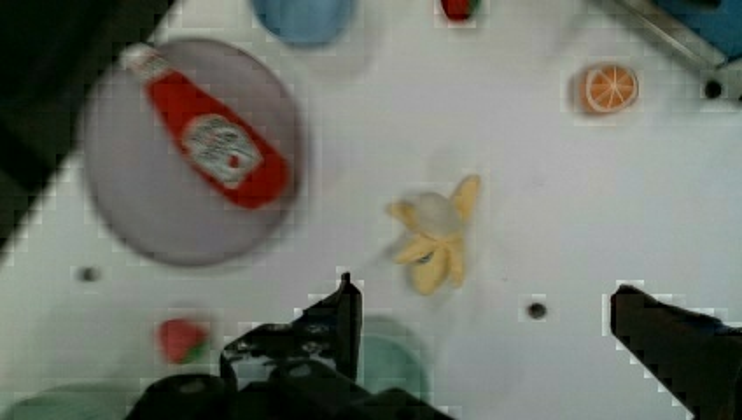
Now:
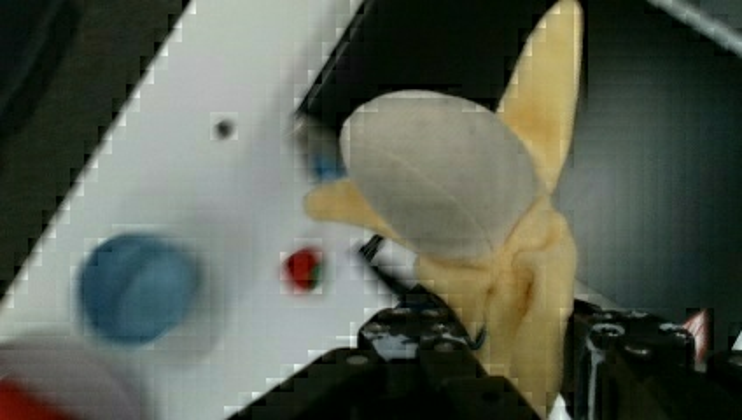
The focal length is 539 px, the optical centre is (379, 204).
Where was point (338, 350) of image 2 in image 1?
on the gripper
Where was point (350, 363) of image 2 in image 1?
on the gripper
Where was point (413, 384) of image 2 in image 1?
on the gripper
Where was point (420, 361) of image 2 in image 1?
on the gripper
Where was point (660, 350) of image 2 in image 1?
on the gripper
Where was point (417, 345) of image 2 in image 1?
on the gripper
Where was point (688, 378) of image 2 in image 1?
on the gripper
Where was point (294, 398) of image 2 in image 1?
on the gripper
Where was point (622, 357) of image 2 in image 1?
on the gripper
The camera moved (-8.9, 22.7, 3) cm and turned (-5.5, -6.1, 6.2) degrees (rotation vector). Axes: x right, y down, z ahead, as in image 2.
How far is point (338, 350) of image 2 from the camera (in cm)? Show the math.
Match in image 1: it moves with the camera, so can't triangulate
Depth by eye: about 11.1 cm
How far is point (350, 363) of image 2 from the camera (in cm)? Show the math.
Match in image 1: it moves with the camera, so can't triangulate
Depth by eye: about 10.4 cm
